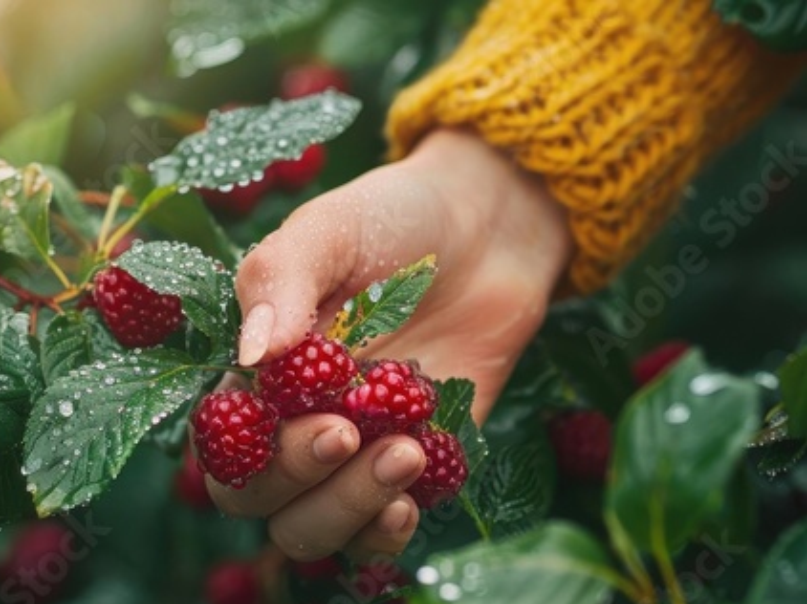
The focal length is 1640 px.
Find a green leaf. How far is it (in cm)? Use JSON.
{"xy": [253, 140], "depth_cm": 38.1}
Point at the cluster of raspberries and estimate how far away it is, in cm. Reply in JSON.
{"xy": [327, 392], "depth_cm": 34.4}
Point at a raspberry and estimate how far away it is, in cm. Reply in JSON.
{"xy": [308, 377], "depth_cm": 34.1}
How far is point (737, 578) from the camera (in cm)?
40.1
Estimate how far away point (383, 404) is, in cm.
34.1
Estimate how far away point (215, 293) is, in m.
0.346
